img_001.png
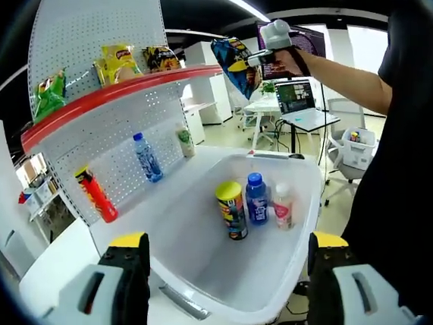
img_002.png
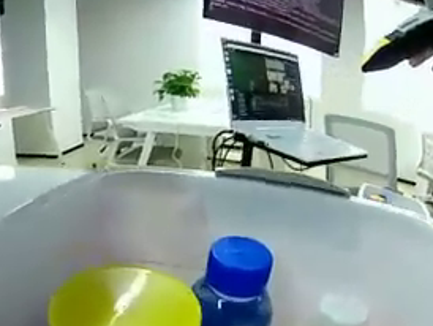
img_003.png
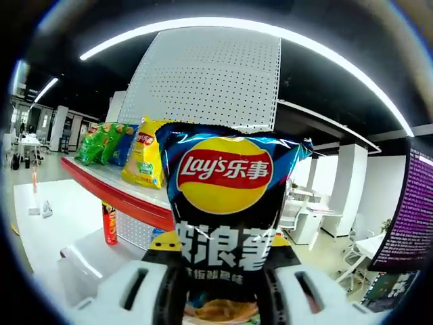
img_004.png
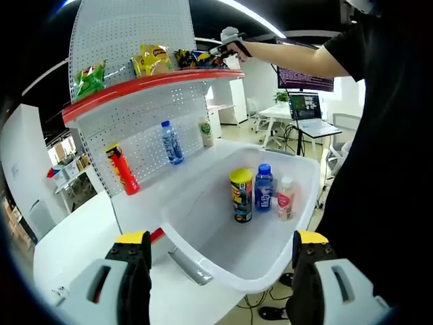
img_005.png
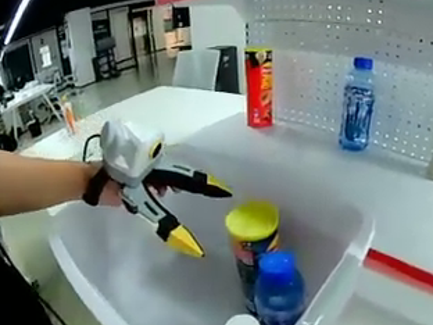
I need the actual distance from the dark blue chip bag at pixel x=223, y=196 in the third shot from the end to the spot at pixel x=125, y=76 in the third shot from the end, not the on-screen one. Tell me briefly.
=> That's roughly 343.2 cm.
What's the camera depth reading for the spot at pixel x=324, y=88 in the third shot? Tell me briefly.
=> Close to 188.4 cm.
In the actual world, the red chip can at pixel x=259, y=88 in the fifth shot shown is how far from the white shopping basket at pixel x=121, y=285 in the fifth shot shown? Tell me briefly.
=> They're about 54.4 cm apart.
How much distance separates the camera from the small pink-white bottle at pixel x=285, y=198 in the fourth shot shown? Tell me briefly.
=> About 41.9 cm from the camera.
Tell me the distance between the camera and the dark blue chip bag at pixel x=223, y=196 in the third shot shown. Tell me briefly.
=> Its depth is about 6.2 cm.
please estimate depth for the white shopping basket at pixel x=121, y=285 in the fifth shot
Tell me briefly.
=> Depth: 52.2 cm.
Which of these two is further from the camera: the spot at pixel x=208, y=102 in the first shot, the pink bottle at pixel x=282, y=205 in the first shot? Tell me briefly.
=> It's the spot at pixel x=208, y=102 in the first shot.
